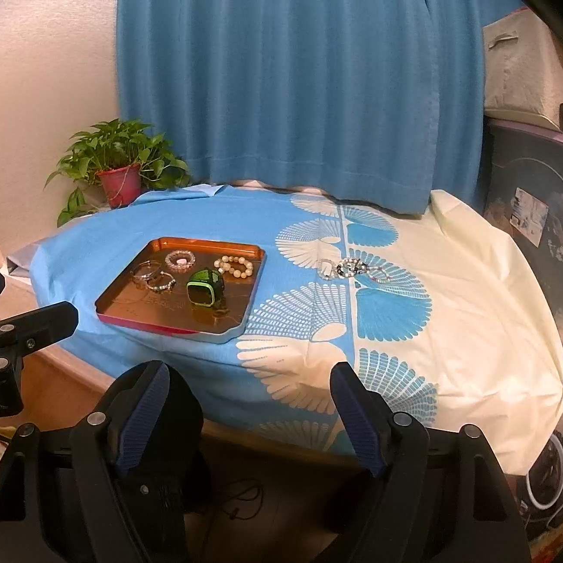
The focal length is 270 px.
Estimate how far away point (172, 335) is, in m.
0.351
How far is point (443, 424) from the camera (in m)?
0.284
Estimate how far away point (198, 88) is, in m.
0.671
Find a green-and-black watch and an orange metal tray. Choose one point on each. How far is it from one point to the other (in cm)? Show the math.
Green-and-black watch: pixel (205, 286), depth: about 37.9 cm
Orange metal tray: pixel (128, 303), depth: about 41.0 cm
Offset in the image plane: about 13.9 cm
Depth offset = 41.0 - 37.9 = 3.1 cm
Distance = sqrt(offset in the image plane^2 + depth offset^2) = sqrt(13.9^2 + 3.1^2) = 14.2 cm
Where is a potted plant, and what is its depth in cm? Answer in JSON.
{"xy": [116, 157], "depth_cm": 66.7}
